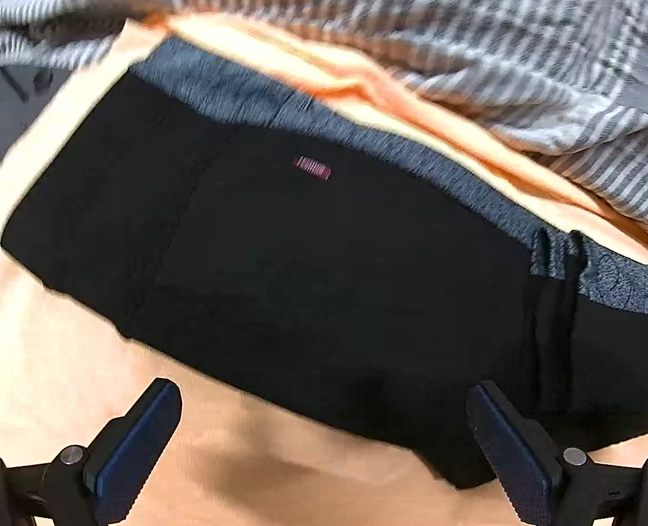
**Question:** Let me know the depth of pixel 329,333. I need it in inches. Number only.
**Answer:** 7.7

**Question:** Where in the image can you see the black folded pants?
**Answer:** 320,281

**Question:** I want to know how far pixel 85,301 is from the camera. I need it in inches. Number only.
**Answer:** 6.9

